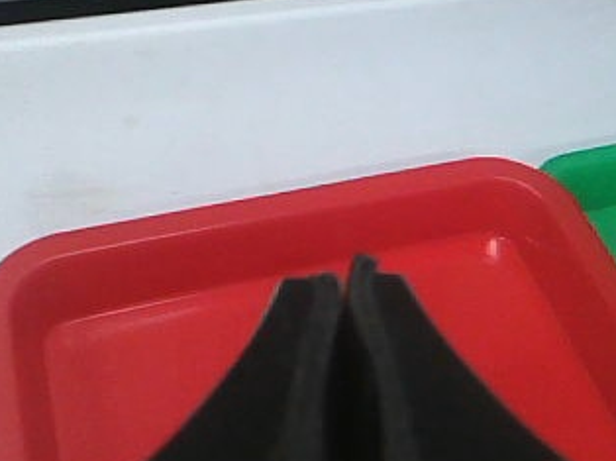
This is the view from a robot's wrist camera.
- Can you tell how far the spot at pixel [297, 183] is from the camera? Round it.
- Around 47 cm
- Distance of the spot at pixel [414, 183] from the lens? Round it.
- Around 44 cm
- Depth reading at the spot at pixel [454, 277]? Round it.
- Around 44 cm
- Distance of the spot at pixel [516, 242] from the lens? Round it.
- Around 45 cm
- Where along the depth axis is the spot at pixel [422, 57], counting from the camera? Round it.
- Around 54 cm
